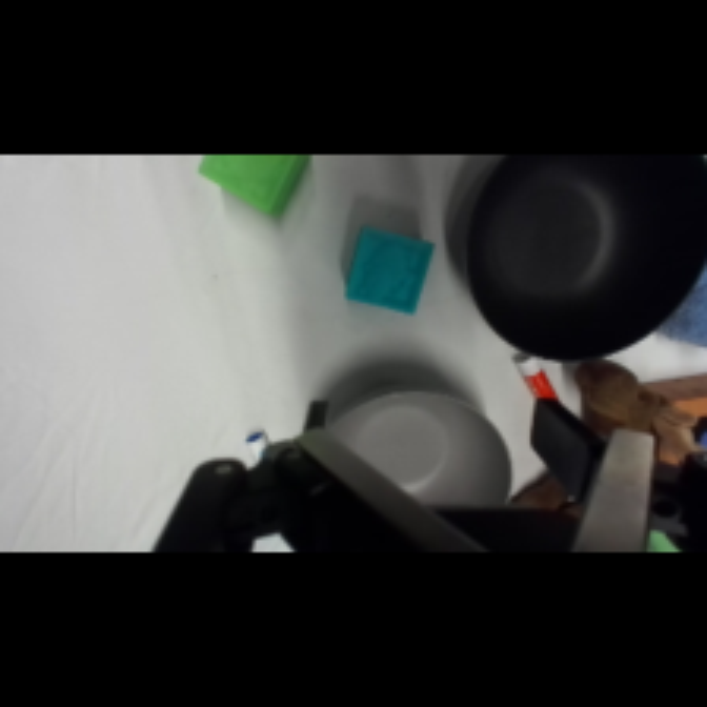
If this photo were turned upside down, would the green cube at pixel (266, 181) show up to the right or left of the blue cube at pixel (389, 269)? right
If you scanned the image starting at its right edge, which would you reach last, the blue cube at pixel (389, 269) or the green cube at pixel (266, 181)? the green cube
